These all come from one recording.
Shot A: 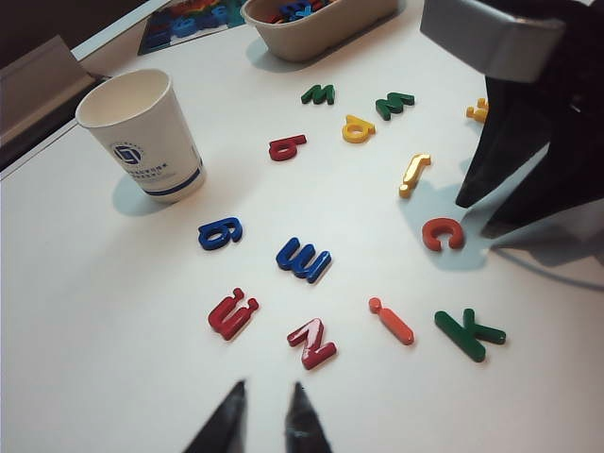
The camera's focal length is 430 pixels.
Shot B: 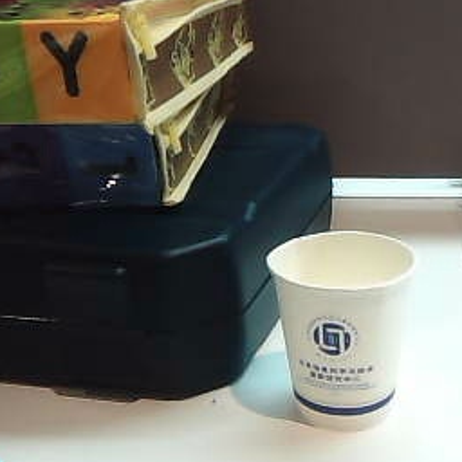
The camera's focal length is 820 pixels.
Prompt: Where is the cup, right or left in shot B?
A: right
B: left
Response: A

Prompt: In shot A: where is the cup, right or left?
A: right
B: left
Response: B

